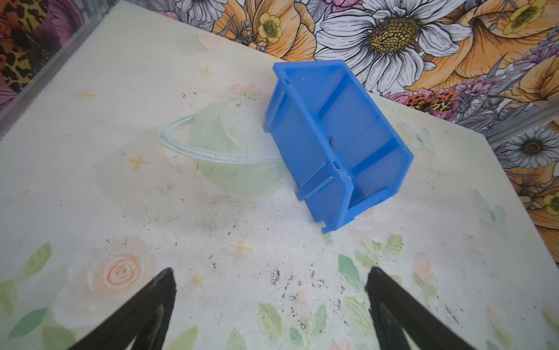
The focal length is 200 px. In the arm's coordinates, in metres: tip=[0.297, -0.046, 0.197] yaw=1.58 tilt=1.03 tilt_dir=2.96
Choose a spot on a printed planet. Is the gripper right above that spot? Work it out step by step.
Printed planet: pixel (223, 145)
Where the gripper would land: (227, 289)
Gap right in the image ≈ -0.027 m
Gap up in the image ≈ 0.200 m
Image right, in the arm's axes = (cos(yaw), sin(yaw)) = (cos(1.58), sin(1.58)) = (-0.009, 1.000)
Image up, in the arm's axes = (-sin(yaw), cos(yaw)) = (-1.000, -0.009)
Move = gap right × image right + gap up × image up = -0.027 × (-0.009, 1.000) + 0.200 × (-1.000, -0.009) = (-0.200, -0.029) m
New position = tip + move = (0.297, -0.046) + (-0.200, -0.029) = (0.097, -0.075) m
Length of the move = √((-0.200)² + (-0.029)²) = 0.202 m
Lined up (within 0.02 m)? 0.202 ≥ 0.02, so no
